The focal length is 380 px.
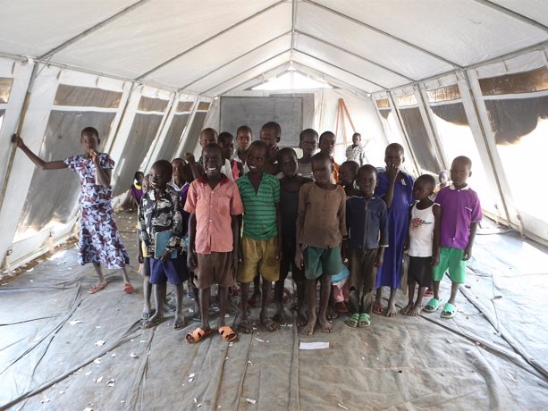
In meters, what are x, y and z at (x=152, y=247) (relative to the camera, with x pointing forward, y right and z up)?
(2.84, -0.91, -0.31)

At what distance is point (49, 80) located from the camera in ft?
10.5

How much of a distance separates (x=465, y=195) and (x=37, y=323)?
3568mm

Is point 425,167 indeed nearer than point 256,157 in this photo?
No

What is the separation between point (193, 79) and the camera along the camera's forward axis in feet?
19.8

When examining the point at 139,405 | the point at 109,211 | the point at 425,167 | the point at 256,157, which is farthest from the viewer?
the point at 425,167

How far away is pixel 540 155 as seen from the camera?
3747mm

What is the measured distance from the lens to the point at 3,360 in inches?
101

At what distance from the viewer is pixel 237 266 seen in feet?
9.24

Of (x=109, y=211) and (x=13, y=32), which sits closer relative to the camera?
(x=13, y=32)

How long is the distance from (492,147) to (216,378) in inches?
161

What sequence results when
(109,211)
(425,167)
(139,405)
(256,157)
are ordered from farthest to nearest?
(425,167) > (109,211) > (256,157) > (139,405)

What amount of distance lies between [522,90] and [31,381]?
446 cm

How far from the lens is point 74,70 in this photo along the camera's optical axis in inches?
136

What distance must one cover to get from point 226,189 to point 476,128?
356 centimetres

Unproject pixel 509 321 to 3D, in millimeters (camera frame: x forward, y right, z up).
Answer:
(3040, 1918, -944)

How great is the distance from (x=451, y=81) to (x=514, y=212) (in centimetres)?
200

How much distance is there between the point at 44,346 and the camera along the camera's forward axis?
273cm

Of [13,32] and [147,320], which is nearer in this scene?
[13,32]

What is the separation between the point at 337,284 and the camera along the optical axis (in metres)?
3.24

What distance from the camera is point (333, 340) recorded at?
2.78 m

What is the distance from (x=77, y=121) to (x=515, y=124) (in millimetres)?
4545

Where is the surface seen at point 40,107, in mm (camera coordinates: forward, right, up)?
(3300, -2024, 849)
